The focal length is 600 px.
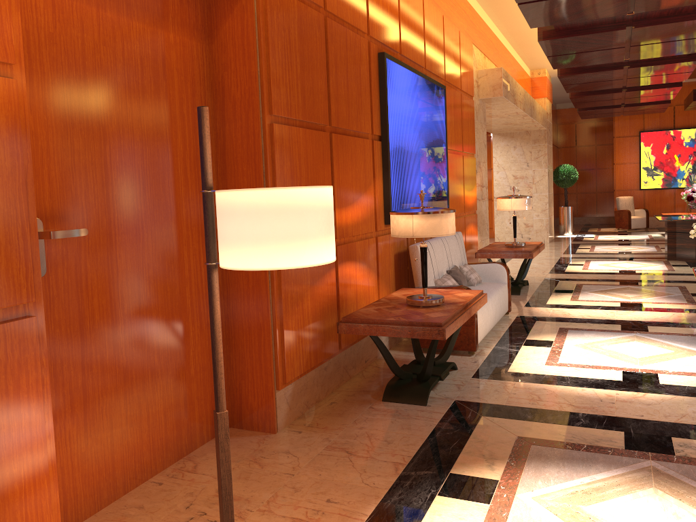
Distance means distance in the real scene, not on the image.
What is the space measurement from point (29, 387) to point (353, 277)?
109 inches

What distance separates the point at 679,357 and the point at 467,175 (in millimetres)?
3868

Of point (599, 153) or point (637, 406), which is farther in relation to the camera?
point (599, 153)

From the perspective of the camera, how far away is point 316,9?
4.08 m

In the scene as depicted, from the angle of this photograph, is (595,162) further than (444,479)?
Yes

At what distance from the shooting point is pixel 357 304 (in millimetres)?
4626

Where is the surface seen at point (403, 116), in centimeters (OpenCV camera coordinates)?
(51, -110, 550)

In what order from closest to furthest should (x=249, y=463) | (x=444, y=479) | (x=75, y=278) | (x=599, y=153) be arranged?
1. (x=75, y=278)
2. (x=444, y=479)
3. (x=249, y=463)
4. (x=599, y=153)

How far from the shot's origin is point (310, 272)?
392cm

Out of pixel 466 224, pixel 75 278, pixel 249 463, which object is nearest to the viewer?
pixel 75 278

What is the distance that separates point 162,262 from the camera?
318 centimetres

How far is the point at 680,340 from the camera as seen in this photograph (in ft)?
17.4

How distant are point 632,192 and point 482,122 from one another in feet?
35.9

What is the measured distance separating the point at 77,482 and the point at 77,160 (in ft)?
4.69

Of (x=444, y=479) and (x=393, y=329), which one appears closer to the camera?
(x=444, y=479)

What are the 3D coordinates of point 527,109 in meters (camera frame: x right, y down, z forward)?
(3.35, -2.38, 11.26)

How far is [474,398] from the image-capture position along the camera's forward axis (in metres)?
4.05

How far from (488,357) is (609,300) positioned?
9.73 ft

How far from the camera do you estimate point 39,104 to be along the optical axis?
2512 millimetres

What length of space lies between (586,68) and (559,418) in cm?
823

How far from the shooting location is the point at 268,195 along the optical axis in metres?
1.40

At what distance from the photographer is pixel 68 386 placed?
2632mm

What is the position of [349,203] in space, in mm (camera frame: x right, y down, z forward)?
(8, -249, 4493)
